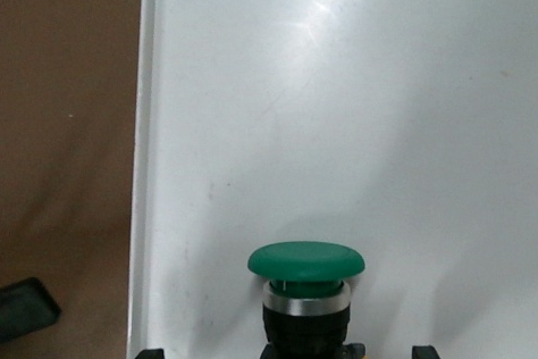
Operator: how far forward along the gripper's axis is the button located at (304, 351) relative to the finger tips
Roughly is fine.
Robot: roughly 13 mm
Operator: Lateral offset, tool tip to the button located at (304, 351)? Roughly is fine.
Robot: 6 mm to the right
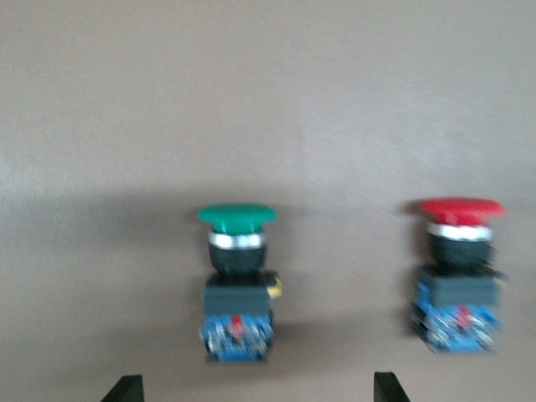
Operator: how far forward along the gripper's axis is the blue block located at (461, 328) relative to the finger tips
Roughly is fine.
Robot: roughly 33 mm
Operator: Lateral offset, tool tip to the blue block located at (461, 328)? Roughly is fine.
Robot: 101 mm to the right
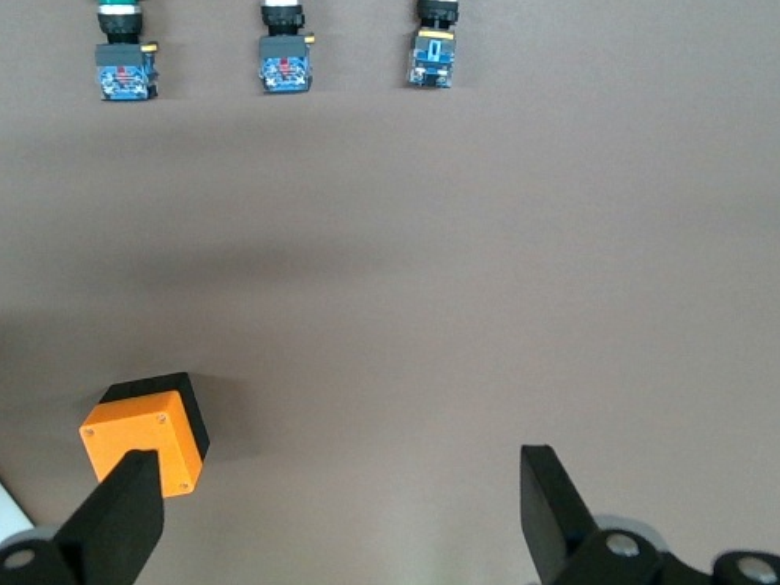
Operator: how far forward along the gripper's axis is the green button located at (119, 44) relative to the finger tips
Roughly is fine.
Robot: roughly 282 mm
Operator: Lateral offset, tool tip to the green button located at (119, 44)? Roughly is fine.
Robot: 169 mm to the left
